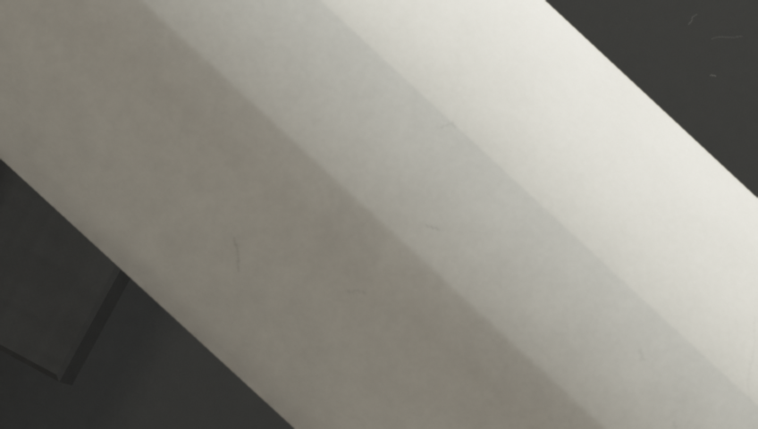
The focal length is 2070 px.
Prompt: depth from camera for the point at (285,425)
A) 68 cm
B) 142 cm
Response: B) 142 cm

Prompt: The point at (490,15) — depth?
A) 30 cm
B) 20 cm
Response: A) 30 cm

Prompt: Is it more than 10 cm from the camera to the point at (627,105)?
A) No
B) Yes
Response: B) Yes

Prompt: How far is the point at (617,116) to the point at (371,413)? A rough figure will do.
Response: 6 cm

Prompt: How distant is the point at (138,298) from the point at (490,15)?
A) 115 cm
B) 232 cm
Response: A) 115 cm

